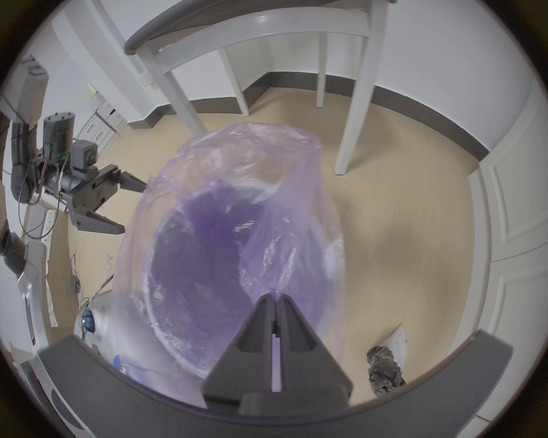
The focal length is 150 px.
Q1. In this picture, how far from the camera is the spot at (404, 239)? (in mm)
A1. 313

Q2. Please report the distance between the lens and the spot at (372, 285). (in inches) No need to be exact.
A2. 12

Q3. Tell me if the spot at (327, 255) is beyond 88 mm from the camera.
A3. Yes.

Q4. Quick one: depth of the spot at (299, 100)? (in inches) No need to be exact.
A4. 22

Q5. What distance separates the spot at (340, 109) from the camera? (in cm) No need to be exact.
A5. 50

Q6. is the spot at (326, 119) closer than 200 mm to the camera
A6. No.

